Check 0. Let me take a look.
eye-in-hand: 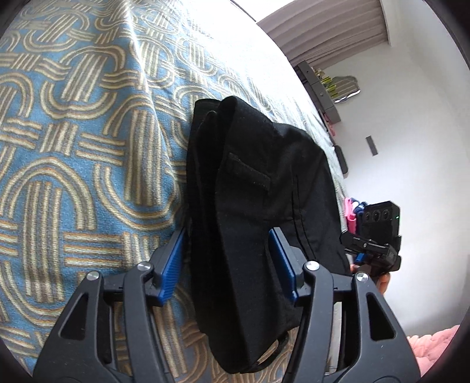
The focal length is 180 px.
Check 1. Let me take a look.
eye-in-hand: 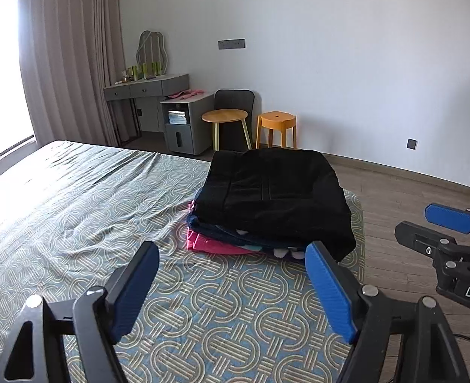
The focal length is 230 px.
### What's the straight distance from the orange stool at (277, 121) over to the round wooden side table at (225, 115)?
It's about 0.492 meters.

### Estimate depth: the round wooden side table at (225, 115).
Looks like 1.787 meters.

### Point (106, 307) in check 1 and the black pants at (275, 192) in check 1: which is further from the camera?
The black pants at (275, 192) in check 1, it's more distant.

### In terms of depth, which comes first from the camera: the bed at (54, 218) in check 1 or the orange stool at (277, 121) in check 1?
Should be the bed.

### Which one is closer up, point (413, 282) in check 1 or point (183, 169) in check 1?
I'd say point (183, 169) in check 1.

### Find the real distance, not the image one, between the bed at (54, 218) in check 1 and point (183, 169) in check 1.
roughly 0.406 meters

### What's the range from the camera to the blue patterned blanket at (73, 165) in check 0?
Somewhere near 0.068 meters.

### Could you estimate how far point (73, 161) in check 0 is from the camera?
Somewhere near 0.069 meters.

